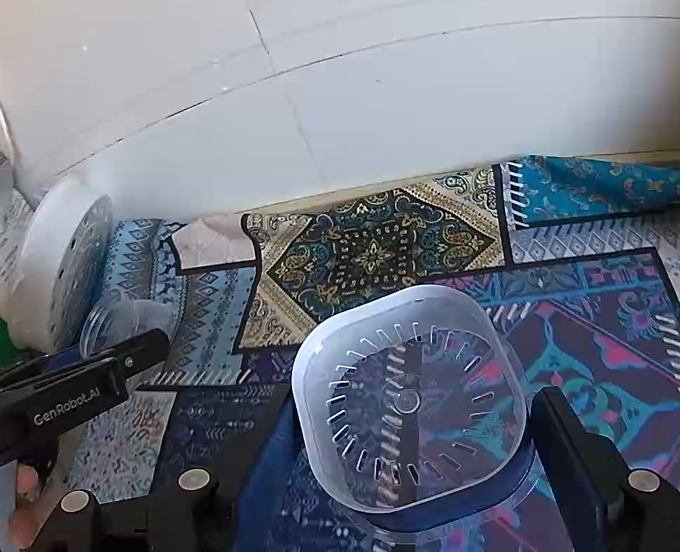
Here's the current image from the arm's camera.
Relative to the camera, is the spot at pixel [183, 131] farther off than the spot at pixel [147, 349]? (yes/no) Yes.
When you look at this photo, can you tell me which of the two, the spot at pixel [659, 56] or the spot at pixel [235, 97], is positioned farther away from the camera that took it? spot at pixel [235, 97]
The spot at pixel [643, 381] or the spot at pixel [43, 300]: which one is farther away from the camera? spot at pixel [43, 300]
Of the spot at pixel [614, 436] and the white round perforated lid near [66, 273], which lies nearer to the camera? spot at pixel [614, 436]
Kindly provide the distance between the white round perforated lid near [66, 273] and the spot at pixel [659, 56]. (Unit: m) 0.545
